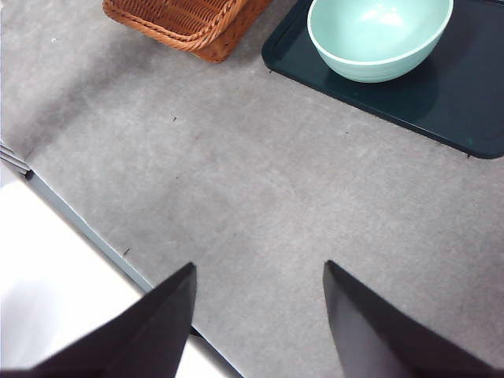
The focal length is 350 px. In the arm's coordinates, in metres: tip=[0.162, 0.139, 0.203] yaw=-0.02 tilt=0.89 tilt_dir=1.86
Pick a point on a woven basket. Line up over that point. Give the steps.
Woven basket: pixel (190, 22)
Going straight down, the gripper lands at: (337, 326)
Error right in the picture ≈ -0.150 m
Error up in the picture ≈ 0.365 m
Picture right, in the arm's axes = (cos(yaw), sin(yaw)) = (cos(-0.02), sin(-0.02)) = (1.000, -0.020)
Picture up, in the arm's axes = (-sin(yaw), cos(yaw)) = (0.020, 1.000)
Move = error right * picture right + error up * picture up = -0.150 * (1.000, -0.020) + 0.365 * (0.020, 1.000) = (-0.143, 0.368) m
Goal = tip + move = (0.162, 0.139) + (-0.143, 0.368) = (0.019, 0.507) m
Distance to move = sqrt((-0.143)^2 + 0.368^2) = 0.395 m
Already lined up (within 0.02 m)? 0.395 >= 0.02, so no
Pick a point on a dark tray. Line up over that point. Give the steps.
Dark tray: pixel (457, 103)
Going straight down, the gripper lands at: (337, 326)
Error right in the picture ≈ 0.120 m
Error up in the picture ≈ 0.180 m
Picture right, in the arm's axes = (cos(yaw), sin(yaw)) = (cos(-0.02), sin(-0.02)) = (1.000, -0.020)
Picture up, in the arm's axes = (-sin(yaw), cos(yaw)) = (0.020, 1.000)
Move = error right * picture right + error up * picture up = 0.120 * (1.000, -0.020) + 0.180 * (0.020, 1.000) = (0.124, 0.178) m
Goal = tip + move = (0.162, 0.139) + (0.124, 0.178) = (0.286, 0.317) m
Distance to move = sqrt(0.124^2 + 0.178^2) = 0.217 m
Already lined up (within 0.02 m)? 0.217 >= 0.02, so no
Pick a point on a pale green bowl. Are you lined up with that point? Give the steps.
Pale green bowl: pixel (378, 35)
Going straight down, the gripper lands at: (337, 326)
Error right in the picture ≈ 0.068 m
Error up in the picture ≈ 0.274 m
Picture right, in the arm's axes = (cos(yaw), sin(yaw)) = (cos(-0.02), sin(-0.02)) = (1.000, -0.020)
Picture up, in the arm's axes = (-sin(yaw), cos(yaw)) = (0.020, 1.000)
Move = error right * picture right + error up * picture up = 0.068 * (1.000, -0.020) + 0.274 * (0.020, 1.000) = (0.073, 0.273) m
Goal = tip + move = (0.162, 0.139) + (0.073, 0.273) = (0.235, 0.412) m
Distance to move = sqrt(0.073^2 + 0.273^2) = 0.283 m
Lined up (within 0.02 m)? 0.283 >= 0.02, so no
